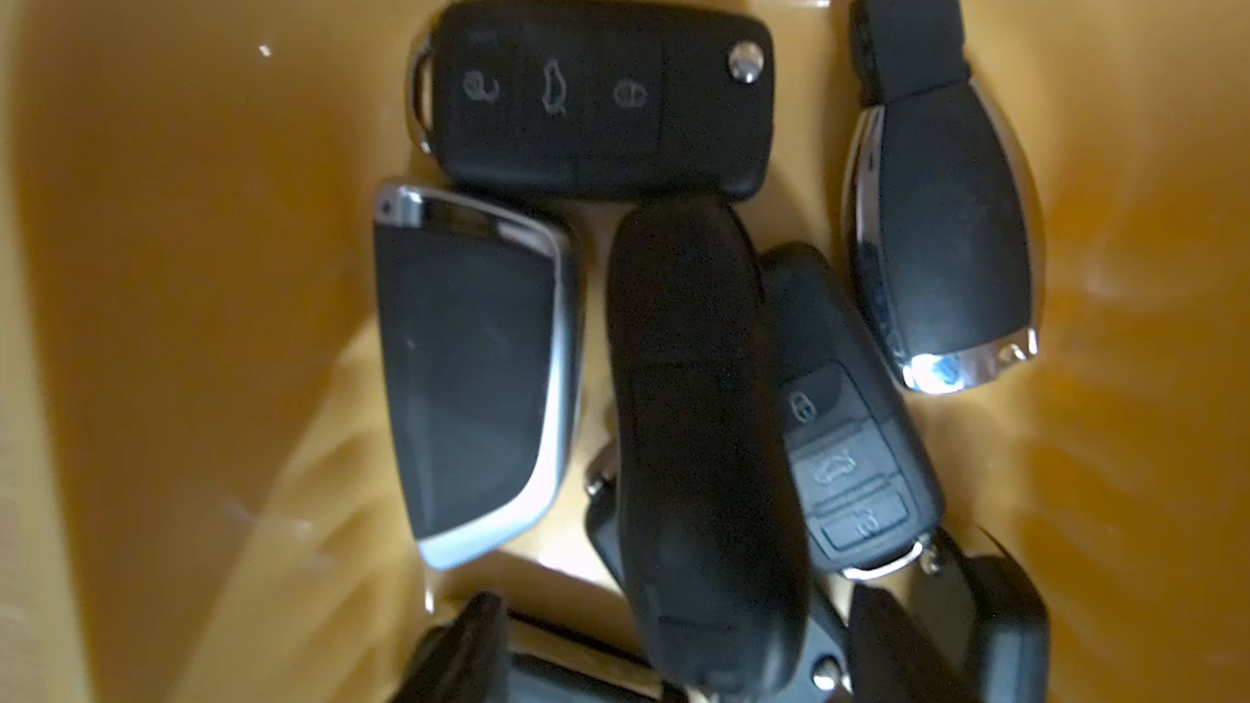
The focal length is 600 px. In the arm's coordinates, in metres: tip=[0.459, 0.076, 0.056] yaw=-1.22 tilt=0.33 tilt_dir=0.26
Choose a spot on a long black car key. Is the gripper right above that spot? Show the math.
Long black car key: at (704, 431)
Where the gripper would land: (669, 618)
Error right in the picture ≈ 0.006 m
Error up in the picture ≈ 0.027 m
Picture right, in the arm's axes = (cos(yaw), sin(yaw)) = (cos(-1.22), sin(-1.22)) = (0.344, -0.939)
Picture up, in the arm's axes = (-sin(yaw), cos(yaw)) = (0.939, 0.344)
Move = error right · picture right + error up · picture up = 0.006 · (0.344, -0.939) + 0.027 · (0.939, 0.344) = (0.027, 0.004) m
Target = tip + move = (0.459, 0.076) + (0.027, 0.004) = (0.486, 0.080) m
Length of the move = √(0.027² + 0.004²) = 0.027 m
Lined up (within 0.02 m)? 0.027 ≥ 0.02, so no
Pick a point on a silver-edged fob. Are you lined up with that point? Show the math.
Silver-edged fob: at (475, 376)
Where the gripper would land: (669, 618)
Error right in the picture ≈ -0.037 m
Error up in the picture ≈ 0.029 m
Picture right, in the arm's axes = (cos(yaw), sin(yaw)) = (cos(-1.22), sin(-1.22)) = (0.344, -0.939)
Picture up, in the arm's axes = (-sin(yaw), cos(yaw)) = (0.939, 0.344)
Move = error right · picture right + error up · picture up = -0.037 · (0.344, -0.939) + 0.029 · (0.939, 0.344) = (0.015, 0.045) m
Target = tip + move = (0.459, 0.076) + (0.015, 0.045) = (0.474, 0.121) m
Length of the move = √(0.015² + 0.045²) = 0.047 m
Lined up (within 0.02 m)? 0.047 ≥ 0.02, so no
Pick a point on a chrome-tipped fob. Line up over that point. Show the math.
Chrome-tipped fob: at (941, 218)
Where the gripper would land: (669, 618)
Error right in the picture ≈ 0.053 m
Error up in the picture ≈ 0.057 m
Picture right, in the arm's axes = (cos(yaw), sin(yaw)) = (cos(-1.22), sin(-1.22)) = (0.344, -0.939)
Picture up, in the arm's axes = (-sin(yaw), cos(yaw)) = (0.939, 0.344)
Move = error right · picture right + error up · picture up = 0.053 · (0.344, -0.939) + 0.057 · (0.939, 0.344) = (0.072, -0.030) m
Target = tip + move = (0.459, 0.076) + (0.072, -0.030) = (0.531, 0.046) m
Length of the move = √(0.072² + (-0.030)²) = 0.078 m
Lined up to begin with (within 0.02 m)? 0.078 ≥ 0.02, so no
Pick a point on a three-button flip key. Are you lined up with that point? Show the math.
Three-button flip key: at (596, 95)
Where the gripper would land: (669, 618)
Error right in the picture ≈ -0.013 m
Error up in the picture ≈ 0.079 m
Picture right, in the arm's axes = (cos(yaw), sin(yaw)) = (cos(-1.22), sin(-1.22)) = (0.344, -0.939)
Picture up, in the arm's axes = (-sin(yaw), cos(yaw)) = (0.939, 0.344)
Move = error right · picture right + error up · picture up = -0.013 · (0.344, -0.939) + 0.079 · (0.939, 0.344) = (0.070, 0.039) m
Target = tip + move = (0.459, 0.076) + (0.070, 0.039) = (0.529, 0.115) m
Length of the move = √(0.070² + 0.039²) = 0.080 m
Lined up (within 0.02 m)? 0.080 ≥ 0.02, so no
